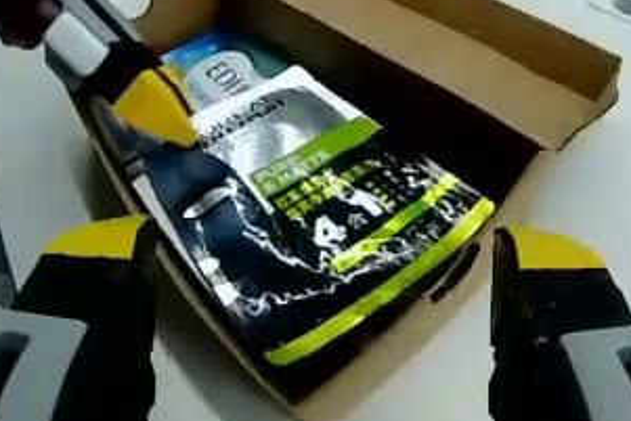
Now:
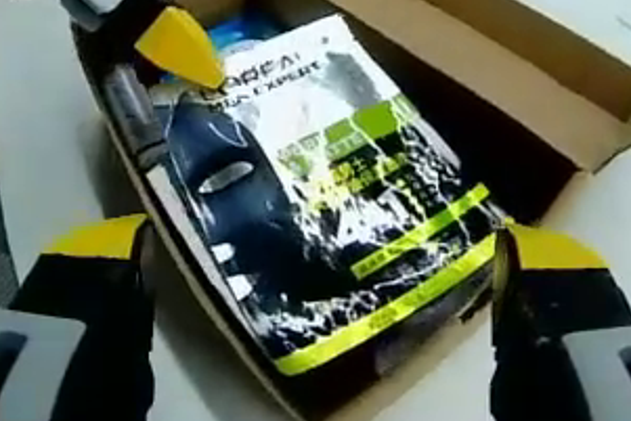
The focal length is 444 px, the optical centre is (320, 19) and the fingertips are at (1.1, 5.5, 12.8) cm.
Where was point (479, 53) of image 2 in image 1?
[444, 46]
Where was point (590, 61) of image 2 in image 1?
[556, 45]
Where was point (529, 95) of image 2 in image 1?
[494, 82]
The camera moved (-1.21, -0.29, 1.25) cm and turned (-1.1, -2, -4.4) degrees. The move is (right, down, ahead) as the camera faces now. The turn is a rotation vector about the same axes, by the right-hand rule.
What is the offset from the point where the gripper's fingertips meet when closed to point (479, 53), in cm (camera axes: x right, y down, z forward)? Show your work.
In image 1: (444, 46)
Lens distortion: too large to triangulate
Depth by eye ≈ 30.7 cm
Right of the camera ≈ 11.4 cm
Down from the camera ≈ 2.4 cm
Offset = (right, down, depth) - fingertips = (11.4, 2.4, 30.7) - (1.1, 5.5, 12.8) = (10.3, -3.1, 17.9) cm
Would closing now pinch that exact spot? no
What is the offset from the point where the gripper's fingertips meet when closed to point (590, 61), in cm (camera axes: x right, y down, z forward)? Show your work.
In image 1: (556, 45)
Lens distortion: too large to triangulate
Depth by eye ≈ 29.4 cm
Right of the camera ≈ 20.6 cm
Down from the camera ≈ 3.2 cm
Offset = (right, down, depth) - fingertips = (20.6, 3.2, 29.4) - (1.1, 5.5, 12.8) = (19.5, -2.3, 16.6) cm
Would closing now pinch that exact spot? no
